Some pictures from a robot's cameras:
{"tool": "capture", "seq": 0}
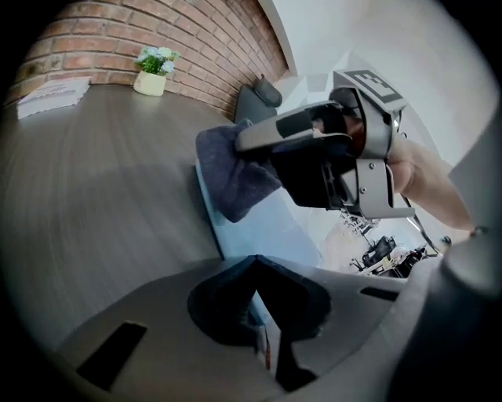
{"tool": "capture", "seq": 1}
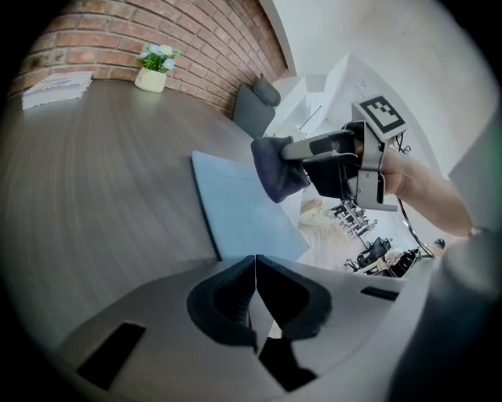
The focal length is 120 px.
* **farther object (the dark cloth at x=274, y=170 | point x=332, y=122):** point x=332, y=122
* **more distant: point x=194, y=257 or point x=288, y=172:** point x=288, y=172
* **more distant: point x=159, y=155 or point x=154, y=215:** point x=159, y=155
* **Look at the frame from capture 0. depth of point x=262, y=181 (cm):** 11.5
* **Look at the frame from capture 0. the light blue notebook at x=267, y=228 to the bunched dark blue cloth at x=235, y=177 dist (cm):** 7.5
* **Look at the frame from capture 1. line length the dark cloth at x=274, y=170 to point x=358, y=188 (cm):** 12.0
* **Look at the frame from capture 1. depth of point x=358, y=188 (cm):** 12.2
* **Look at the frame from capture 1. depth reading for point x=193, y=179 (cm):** 15.3
